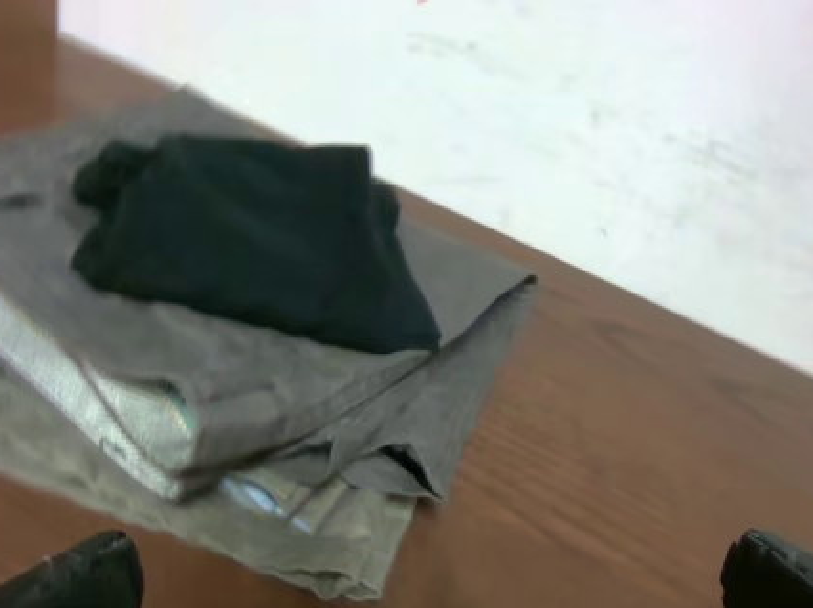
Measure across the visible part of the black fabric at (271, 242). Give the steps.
Physical span ≈ 15.6 cm
Endpoints: (93, 230), (402, 252)
Apparent span = √((402 - 93)² + (252 - 230)²) = 310 px
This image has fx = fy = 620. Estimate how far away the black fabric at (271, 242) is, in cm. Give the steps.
Distance from the camera = focal length · physical span / apparent span = 620 · 15.6 / 310 = 31.2 cm
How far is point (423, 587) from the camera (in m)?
0.27
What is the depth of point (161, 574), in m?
0.23
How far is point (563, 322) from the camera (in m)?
0.50
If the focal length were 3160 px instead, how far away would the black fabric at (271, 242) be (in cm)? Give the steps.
Distance from the camera = focal length · physical span / apparent span = 3160 · 15.6 / 310 = 159.0 cm
